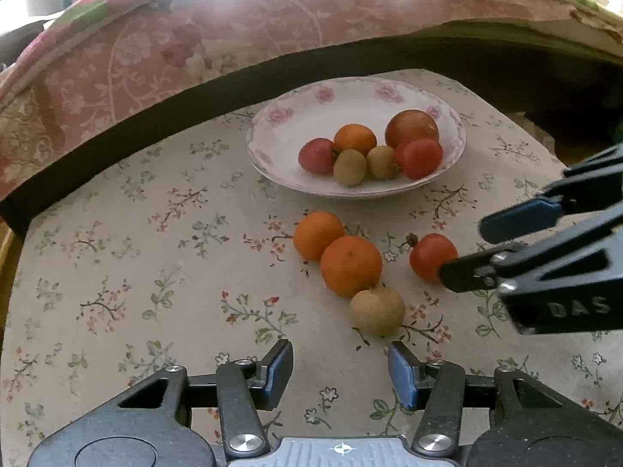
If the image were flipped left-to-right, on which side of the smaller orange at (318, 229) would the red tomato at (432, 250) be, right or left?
Left
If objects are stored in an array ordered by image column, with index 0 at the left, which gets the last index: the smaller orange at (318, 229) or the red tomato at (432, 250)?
The red tomato
